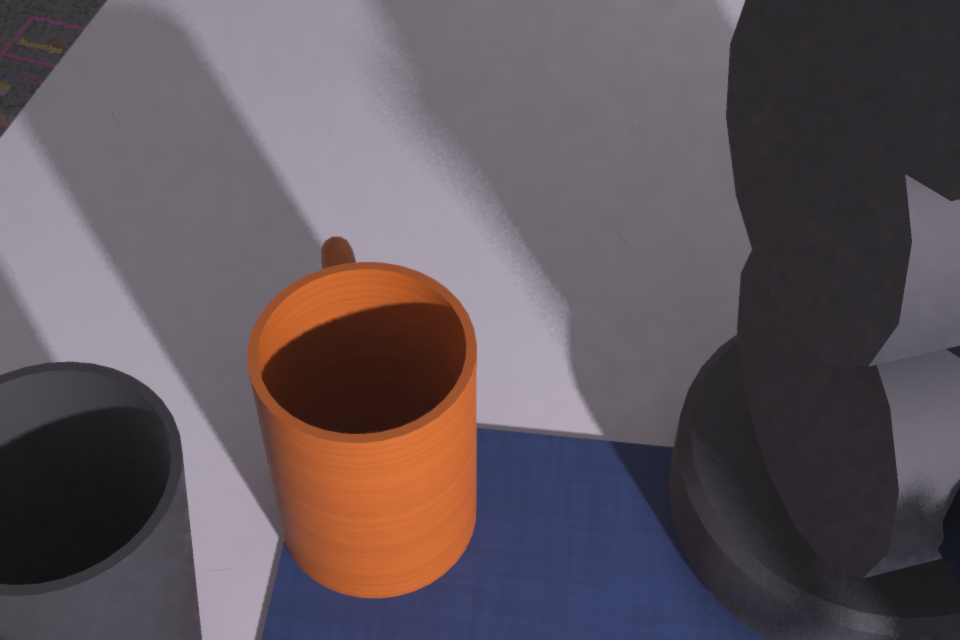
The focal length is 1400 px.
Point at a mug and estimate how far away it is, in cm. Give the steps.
Location: (365, 381)
Edges: (362, 262), (362, 597)
Size in pixels = 597 − 262 = 335 px
Actual size ≈ 11.1 cm
Depth = focal length × actual size / size in pixels = 1400 × 11.1 / 335 = 46.4 cm
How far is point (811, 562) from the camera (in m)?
0.43
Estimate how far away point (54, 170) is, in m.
0.58
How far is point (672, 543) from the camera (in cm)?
47.0
